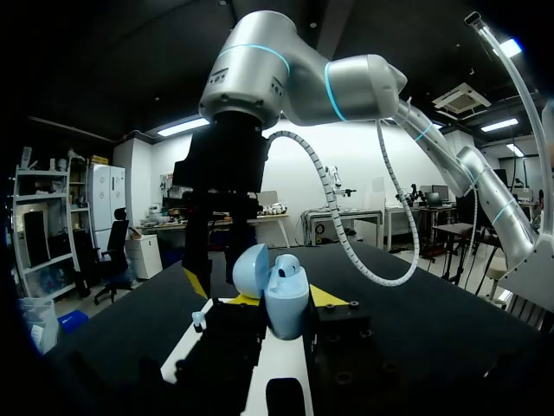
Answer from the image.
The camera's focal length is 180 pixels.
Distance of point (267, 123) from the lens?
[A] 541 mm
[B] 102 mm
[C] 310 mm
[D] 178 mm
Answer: D
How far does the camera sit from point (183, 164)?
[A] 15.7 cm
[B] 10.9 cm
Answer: A
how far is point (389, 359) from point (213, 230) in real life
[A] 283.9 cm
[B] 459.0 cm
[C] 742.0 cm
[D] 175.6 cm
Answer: A
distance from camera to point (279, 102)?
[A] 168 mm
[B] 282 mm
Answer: A
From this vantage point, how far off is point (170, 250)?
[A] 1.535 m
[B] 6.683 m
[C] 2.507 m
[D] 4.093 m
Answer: C
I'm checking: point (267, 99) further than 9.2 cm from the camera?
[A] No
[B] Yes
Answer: B
